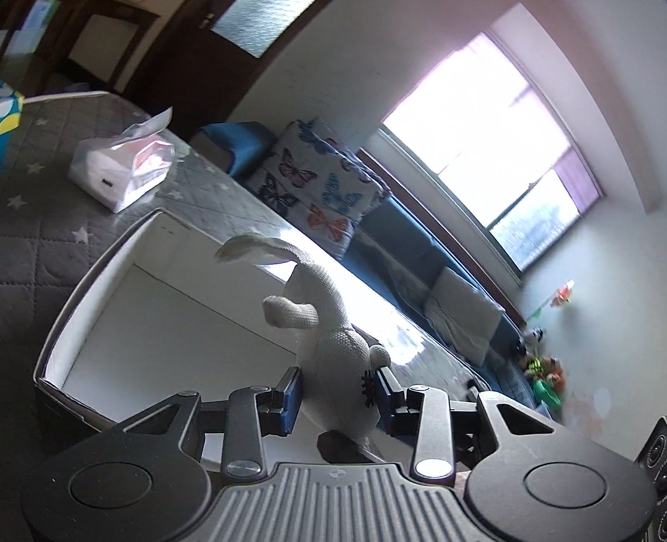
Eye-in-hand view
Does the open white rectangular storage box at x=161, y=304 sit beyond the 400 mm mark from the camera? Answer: No.
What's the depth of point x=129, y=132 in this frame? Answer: Close to 265 mm.
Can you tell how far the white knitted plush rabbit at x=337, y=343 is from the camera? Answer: I'd say 140 mm.
